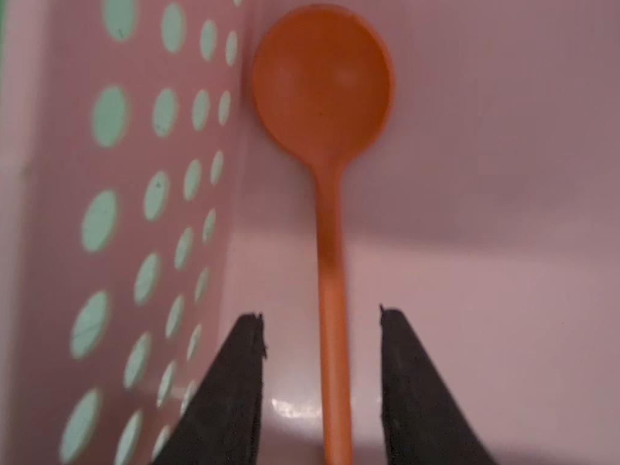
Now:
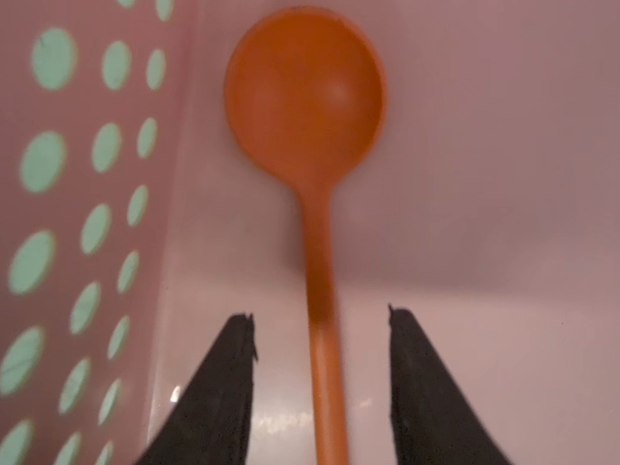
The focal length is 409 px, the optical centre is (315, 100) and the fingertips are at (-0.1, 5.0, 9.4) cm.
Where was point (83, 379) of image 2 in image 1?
[145, 354]
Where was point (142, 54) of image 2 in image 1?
[223, 33]
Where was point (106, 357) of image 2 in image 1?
[165, 334]
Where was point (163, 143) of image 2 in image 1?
[230, 116]
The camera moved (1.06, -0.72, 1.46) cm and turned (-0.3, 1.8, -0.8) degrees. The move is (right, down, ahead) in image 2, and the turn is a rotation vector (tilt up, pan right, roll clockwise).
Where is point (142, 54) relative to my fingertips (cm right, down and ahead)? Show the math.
In image 1: (223, 33)
Lens distortion: small
Corrected for the turn = (223, 33) rotated by (0.3, -1.8, 0.8) degrees = (210, 29)
Parallax in x = 210 − 142 = 68 px
Pixels from centre = 210 − 315 = -105 px
Depth = (focal length × move right − pixels from centre × move ahead) / parallax = (409 × 1.06 − (-105) × 1.46) / 68 = (433.54 − (-153.3)) / 68 = 586.84 / 68 = 8.6 cm
Right of the camera = (x − centre x) × depth / focal length = (142 − 315) × 8.6 / 409 = -3.6 cm
Down from the camera = (y − centre y) × depth / focal length = (54 − 100) × 8.6 / 409 = -1.0 cm
From the fingertips = (right, down, depth) − fingertips = (-3.6, -1.0, 8.6) − (-0.1, 5.0, 9.4) = (-3.5, -6.0, -0.8) cm
Would closing now pinch that exact spot? no
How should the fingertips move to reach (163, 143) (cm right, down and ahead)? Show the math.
In image 1: (230, 116)
Lens distortion: small
Corrected for the turn = (230, 116) rotated by (0.3, -1.8, 0.8) degrees = (216, 113)
Parallax in x = 216 − 163 = 53 px
Pixels from centre = 216 − 315 = -99 px
Depth = (focal length × move right − pixels from centre × move ahead) / parallax = (409 × 1.06 − (-99) × 1.46) / 53 = (433.54 − (-144.54)) / 53 = 578.08 / 53 = 10.9 cm
Right of the camera = (x − centre x) × depth / focal length = (163 − 315) × 10.9 / 409 = -4.1 cm
Down from the camera = (y − centre y) × depth / focal length = (143 − 100) × 10.9 / 409 = 1.1 cm
From the fingertips = (right, down, depth) − fingertips = (-4.1, 1.1, 10.9) − (-0.1, 5.0, 9.4) = (-4.0, -3.9, 1.5) cm
Would closing now pinch that exact spot? no
